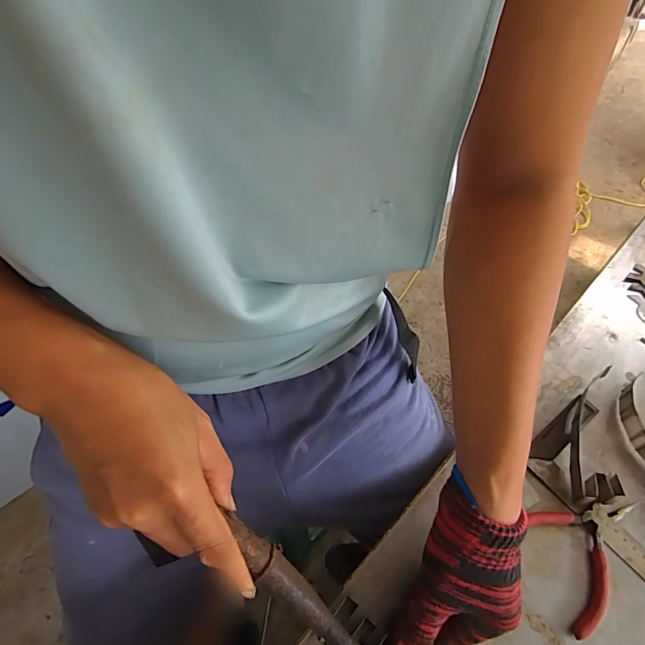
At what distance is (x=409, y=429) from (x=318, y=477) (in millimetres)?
105

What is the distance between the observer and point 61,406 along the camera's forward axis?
240 millimetres

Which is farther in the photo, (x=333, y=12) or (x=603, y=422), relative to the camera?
(x=603, y=422)

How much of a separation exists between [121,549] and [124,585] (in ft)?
0.159

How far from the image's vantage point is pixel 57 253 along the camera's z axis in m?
0.202

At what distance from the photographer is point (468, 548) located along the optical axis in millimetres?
249

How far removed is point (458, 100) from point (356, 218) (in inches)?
2.84

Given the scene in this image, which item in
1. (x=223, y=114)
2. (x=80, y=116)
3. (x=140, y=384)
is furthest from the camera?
(x=140, y=384)

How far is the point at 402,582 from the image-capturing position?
33.9cm

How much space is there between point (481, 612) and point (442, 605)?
27mm

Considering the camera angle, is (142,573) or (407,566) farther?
(142,573)

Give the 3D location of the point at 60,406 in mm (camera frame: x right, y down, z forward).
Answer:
(-144, 49, 240)

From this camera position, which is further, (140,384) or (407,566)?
(407,566)

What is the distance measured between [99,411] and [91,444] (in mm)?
19

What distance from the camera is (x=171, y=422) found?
0.792ft

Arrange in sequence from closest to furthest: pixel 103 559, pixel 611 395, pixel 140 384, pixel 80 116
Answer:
pixel 80 116
pixel 140 384
pixel 103 559
pixel 611 395

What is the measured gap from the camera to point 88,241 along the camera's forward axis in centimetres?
19.8

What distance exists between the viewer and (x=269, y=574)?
25.2 cm

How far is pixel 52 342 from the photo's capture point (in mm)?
239

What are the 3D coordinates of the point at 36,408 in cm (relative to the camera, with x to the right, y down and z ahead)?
(-16.0, 5.1, 24.4)

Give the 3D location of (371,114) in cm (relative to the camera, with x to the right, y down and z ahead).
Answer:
(2.4, -9.3, 20.1)

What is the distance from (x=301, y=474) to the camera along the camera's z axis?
39.1 cm

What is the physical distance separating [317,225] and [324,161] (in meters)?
0.033
